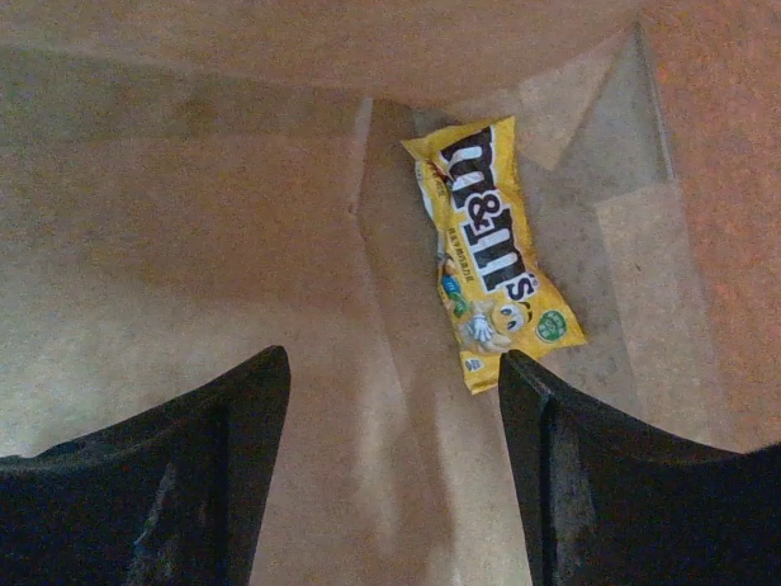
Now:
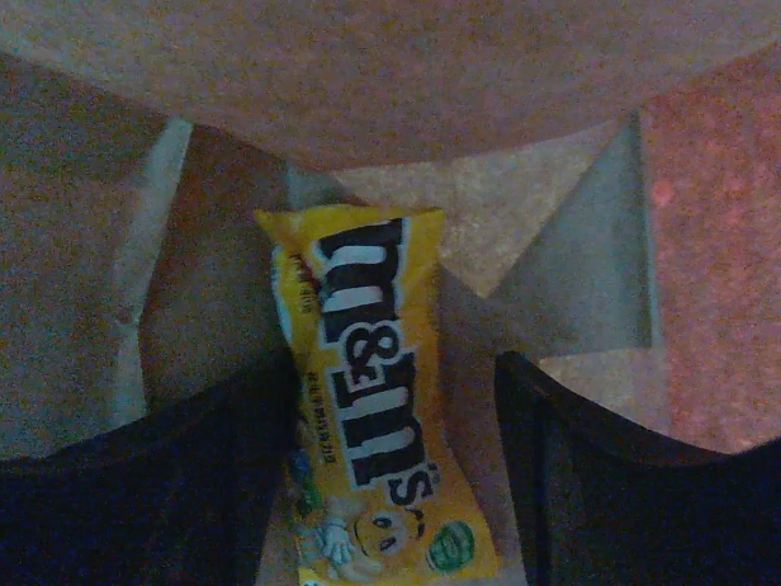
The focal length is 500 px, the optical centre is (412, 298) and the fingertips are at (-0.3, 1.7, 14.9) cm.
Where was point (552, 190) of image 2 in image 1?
[587, 90]
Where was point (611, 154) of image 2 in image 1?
[624, 55]
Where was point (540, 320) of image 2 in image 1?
[591, 177]
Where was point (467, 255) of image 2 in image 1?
[536, 143]
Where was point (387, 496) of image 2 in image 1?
[506, 295]
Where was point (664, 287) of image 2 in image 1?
[672, 137]
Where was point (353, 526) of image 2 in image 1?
[489, 316]
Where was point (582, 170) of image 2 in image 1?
[606, 71]
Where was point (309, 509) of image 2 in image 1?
[462, 312]
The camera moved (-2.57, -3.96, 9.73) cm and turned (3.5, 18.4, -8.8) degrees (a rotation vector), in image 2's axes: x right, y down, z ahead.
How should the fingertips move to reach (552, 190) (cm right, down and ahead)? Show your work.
Match in image 1: (587, 90)
Lens distortion: small
Without the rotation = (587, 90) rotated by (-3.5, -18.4, 8.8) degrees = (443, 152)
Disparity in x = 443 - 552 = -109 px
Pixels from centre = 443 - 412 = 31 px
Depth = (focal length · move right - pixels from centre · move ahead) / disparity = (500 · (-2.57) - 31 · 9.73) / (-109) = (-1285 - 301.63) / (-109) = -1586.63 / (-109) = 14.6 cm
Right of the camera = (x - centre x) · depth / focal length = (552 - 412) · 14.6 / 500 = 4.1 cm
Down from the camera = (y - centre y) · depth / focal length = (190 - 298) · 14.6 / 500 = -3.2 cm
Offset = (right, down, depth) - fingertips = (4.1, -3.2, 14.6) - (-0.3, 1.7, 14.9) = (4.4, -4.9, -0.3) cm
Would the fingertips close on that exact spot? no
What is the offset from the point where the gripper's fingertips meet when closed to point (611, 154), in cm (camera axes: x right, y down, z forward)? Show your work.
Match in image 1: (624, 55)
Lens distortion: small
Without the rotation = (624, 55) rotated by (-3.5, -18.4, 8.8) degrees = (478, 130)
Disparity in x = 478 - 611 = -133 px
Pixels from centre = 478 - 412 = 66 px
Depth = (focal length · move right - pixels from centre · move ahead) / disparity = (500 · (-2.57) - 66 · 9.73) / (-133) = (-1285 - 642.18) / (-133) = -1927.18 / (-133) = 14.5 cm
Right of the camera = (x - centre x) · depth / focal length = (611 - 412) · 14.5 / 500 = 5.8 cm
Down from the camera = (y - centre y) · depth / focal length = (154 - 298) · 14.5 / 500 = -4.2 cm
Offset = (right, down, depth) - fingertips = (5.8, -4.2, 14.5) - (-0.3, 1.7, 14.9) = (6.1, -5.9, -0.4) cm
Would the fingertips close on that exact spot? no
